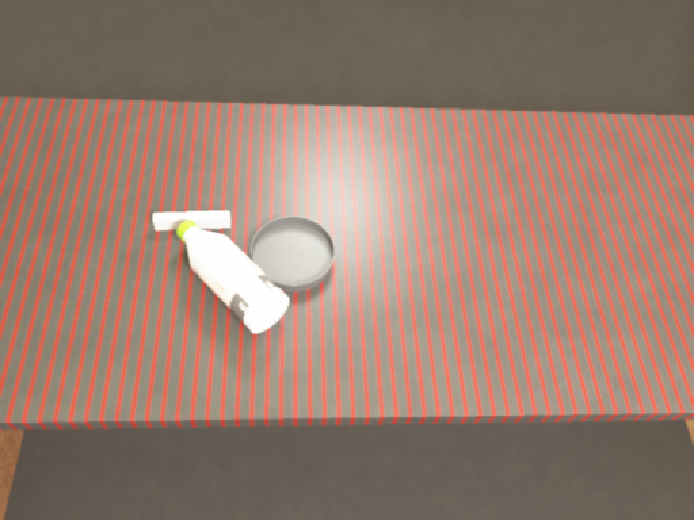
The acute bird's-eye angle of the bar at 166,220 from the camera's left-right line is 6°.
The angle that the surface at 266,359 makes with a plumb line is 90°.
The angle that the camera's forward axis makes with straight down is 34°.
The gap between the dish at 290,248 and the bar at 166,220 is 4.6 cm.
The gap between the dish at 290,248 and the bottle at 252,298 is 0.6 cm.
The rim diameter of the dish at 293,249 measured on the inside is 11.7 cm.
